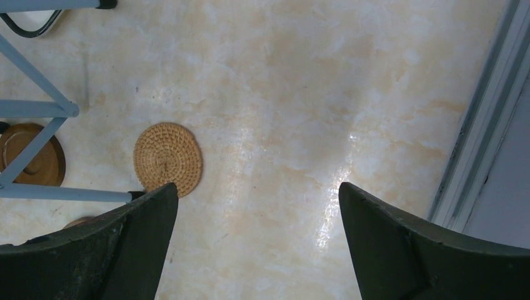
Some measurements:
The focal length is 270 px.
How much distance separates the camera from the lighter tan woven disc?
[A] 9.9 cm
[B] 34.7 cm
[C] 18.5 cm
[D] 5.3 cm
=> [B]
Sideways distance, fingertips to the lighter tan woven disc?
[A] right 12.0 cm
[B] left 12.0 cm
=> [B]
